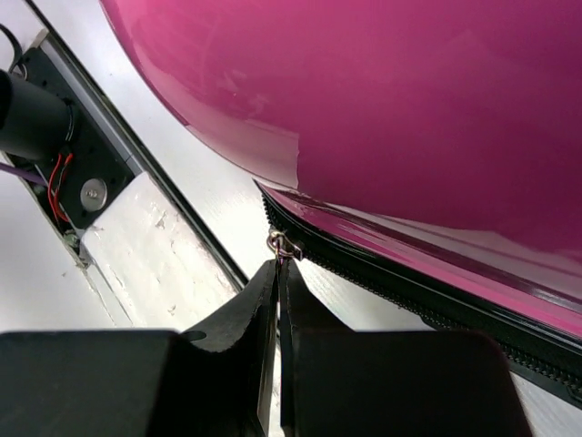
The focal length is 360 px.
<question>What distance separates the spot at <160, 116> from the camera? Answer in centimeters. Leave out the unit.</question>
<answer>30.7</answer>
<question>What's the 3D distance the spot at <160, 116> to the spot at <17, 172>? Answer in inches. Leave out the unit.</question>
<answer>6.4</answer>
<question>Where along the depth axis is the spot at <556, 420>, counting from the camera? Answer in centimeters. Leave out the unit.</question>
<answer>19.3</answer>
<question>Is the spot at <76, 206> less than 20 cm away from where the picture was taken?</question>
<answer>No.</answer>
